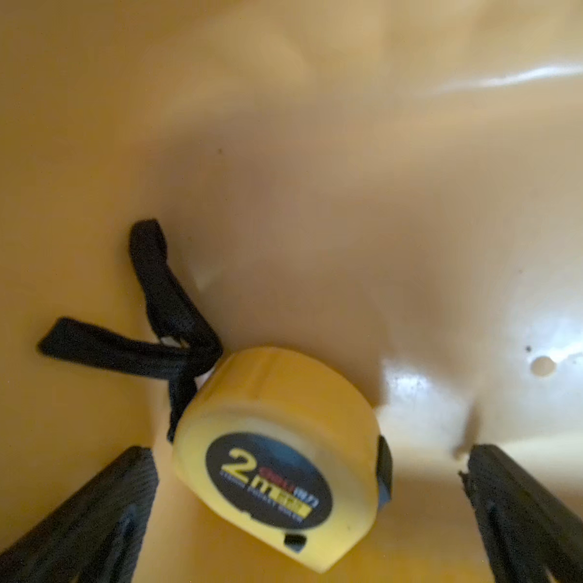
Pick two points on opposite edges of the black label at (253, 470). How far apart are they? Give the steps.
Real span ≈ 3.8 cm
Edges: (212, 442), (325, 519)
Span in pixels = √((325 - 212)² + (519 - 442)²) = 137 px
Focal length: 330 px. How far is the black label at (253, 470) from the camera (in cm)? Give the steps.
Distance from the camera = focal length × real span / span in pixels = 330 × 3.8 / 137 = 9.2 cm
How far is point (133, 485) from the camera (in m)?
0.086
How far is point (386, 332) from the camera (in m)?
0.094
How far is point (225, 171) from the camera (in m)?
0.087
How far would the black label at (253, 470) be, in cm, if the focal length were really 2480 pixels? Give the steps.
Distance from the camera = focal length × real span / span in pixels = 2480 × 3.8 / 137 = 68.8 cm
